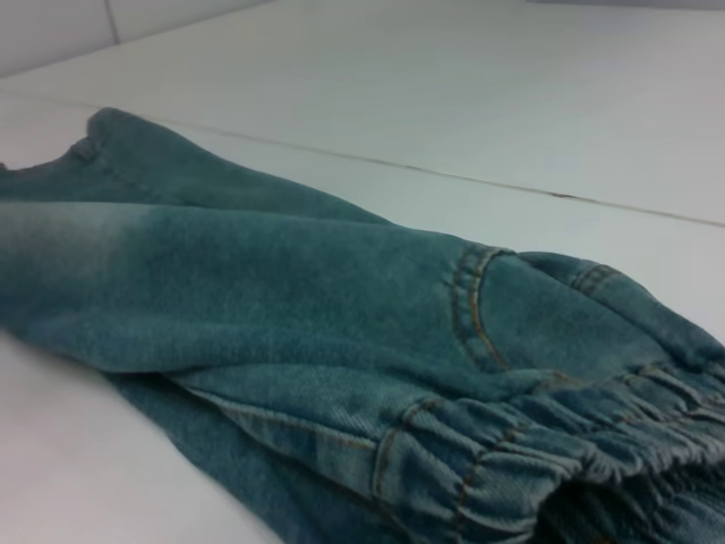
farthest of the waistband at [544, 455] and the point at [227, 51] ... the point at [227, 51]
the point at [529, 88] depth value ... 626mm
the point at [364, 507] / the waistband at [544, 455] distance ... 58mm
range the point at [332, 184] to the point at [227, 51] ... 454mm
